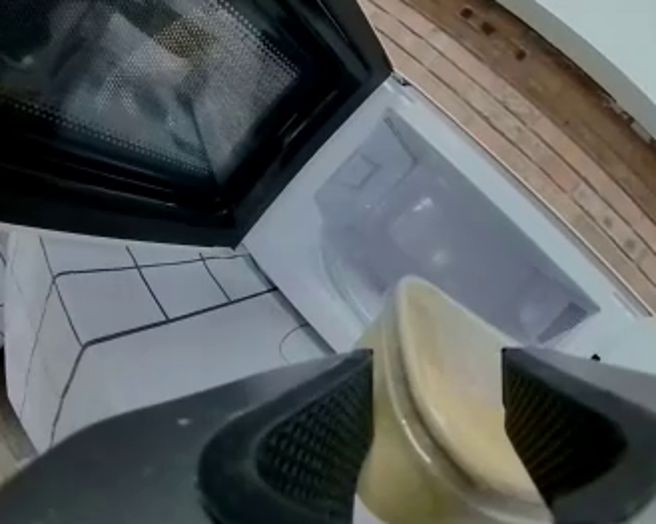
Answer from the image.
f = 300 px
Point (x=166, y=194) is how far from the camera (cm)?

Around 22.6cm

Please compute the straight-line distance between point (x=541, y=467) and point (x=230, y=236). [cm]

Around 28.6cm

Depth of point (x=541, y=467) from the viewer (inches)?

Around 2.7in

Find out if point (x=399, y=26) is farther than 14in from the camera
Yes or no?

Yes

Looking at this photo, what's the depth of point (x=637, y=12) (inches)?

Around 10.6in

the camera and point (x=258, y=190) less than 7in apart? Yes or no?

No

